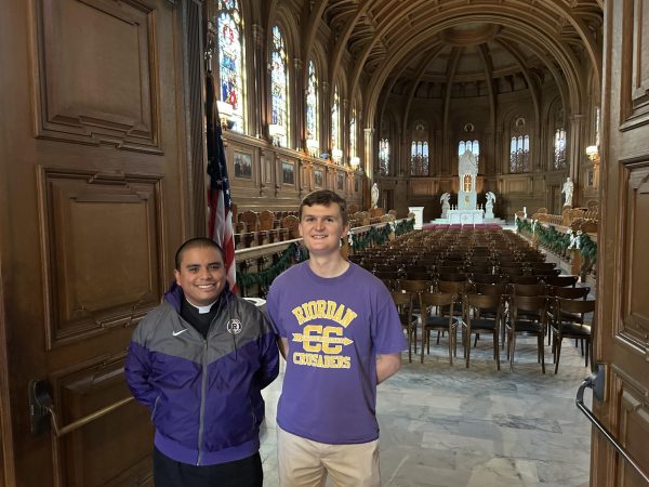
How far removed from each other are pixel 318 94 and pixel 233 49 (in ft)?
23.7

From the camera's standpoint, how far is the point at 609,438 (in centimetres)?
168

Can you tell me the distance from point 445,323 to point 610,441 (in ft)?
12.1

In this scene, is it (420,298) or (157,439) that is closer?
(157,439)

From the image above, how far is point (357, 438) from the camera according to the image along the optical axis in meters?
1.67

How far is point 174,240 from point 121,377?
28.3 inches

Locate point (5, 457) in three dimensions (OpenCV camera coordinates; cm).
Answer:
(-112, 75, 159)

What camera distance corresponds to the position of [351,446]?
1682 millimetres

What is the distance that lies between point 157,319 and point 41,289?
0.48 m

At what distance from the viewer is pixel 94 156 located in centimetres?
191

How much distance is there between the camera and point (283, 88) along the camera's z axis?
15.6 m

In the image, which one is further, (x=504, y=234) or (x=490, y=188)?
(x=490, y=188)

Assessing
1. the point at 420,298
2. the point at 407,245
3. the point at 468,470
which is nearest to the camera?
the point at 468,470

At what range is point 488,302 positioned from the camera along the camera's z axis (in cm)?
487

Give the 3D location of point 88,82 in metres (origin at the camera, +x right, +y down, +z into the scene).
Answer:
(-0.99, -0.67, 1.89)

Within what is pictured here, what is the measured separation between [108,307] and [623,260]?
2.15 metres

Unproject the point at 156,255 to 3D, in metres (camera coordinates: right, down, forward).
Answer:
(-0.86, 0.06, 2.30)

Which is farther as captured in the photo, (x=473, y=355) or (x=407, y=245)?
(x=407, y=245)

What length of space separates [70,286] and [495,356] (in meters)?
4.30

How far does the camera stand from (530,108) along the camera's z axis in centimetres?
2928

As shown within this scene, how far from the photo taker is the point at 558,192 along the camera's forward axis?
27031 mm

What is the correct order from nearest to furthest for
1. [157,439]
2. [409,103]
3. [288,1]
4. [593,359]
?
1. [157,439]
2. [593,359]
3. [288,1]
4. [409,103]

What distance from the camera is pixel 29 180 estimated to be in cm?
164
